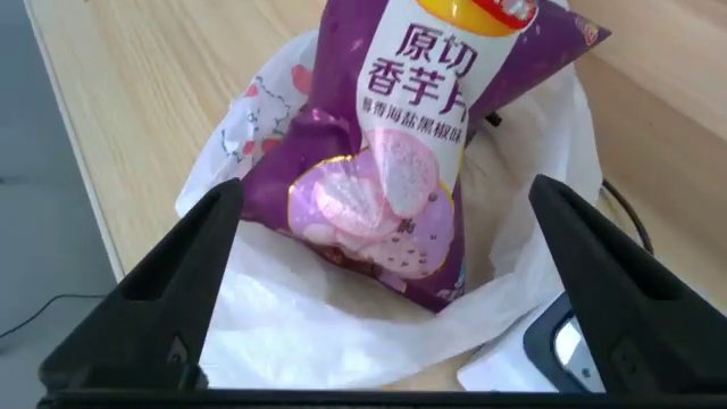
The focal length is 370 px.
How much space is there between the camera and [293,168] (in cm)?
21.3

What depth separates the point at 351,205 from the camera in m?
0.193

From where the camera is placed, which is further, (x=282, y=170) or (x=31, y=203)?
(x=31, y=203)

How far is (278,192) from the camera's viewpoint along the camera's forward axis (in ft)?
0.700

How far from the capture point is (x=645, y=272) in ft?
0.270

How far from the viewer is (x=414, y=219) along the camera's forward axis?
0.620 ft

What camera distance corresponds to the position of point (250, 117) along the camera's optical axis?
0.760 ft

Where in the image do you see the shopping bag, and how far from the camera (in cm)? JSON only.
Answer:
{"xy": [284, 330], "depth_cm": 16.0}

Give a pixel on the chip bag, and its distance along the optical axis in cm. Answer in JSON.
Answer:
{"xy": [398, 193], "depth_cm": 18.3}

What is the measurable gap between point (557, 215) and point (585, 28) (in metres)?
0.145

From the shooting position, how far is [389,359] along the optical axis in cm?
15.0

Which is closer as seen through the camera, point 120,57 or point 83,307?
point 120,57

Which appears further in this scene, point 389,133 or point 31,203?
point 31,203

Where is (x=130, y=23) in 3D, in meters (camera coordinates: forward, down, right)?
(0.402, -0.197, -0.254)

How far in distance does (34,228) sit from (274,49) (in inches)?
49.86

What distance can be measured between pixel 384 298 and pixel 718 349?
20.0 centimetres

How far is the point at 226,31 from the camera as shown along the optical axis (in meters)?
0.408

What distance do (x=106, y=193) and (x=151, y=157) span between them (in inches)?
1.77

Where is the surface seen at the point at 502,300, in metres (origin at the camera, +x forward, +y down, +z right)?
(0.186, 0.049, 0.071)
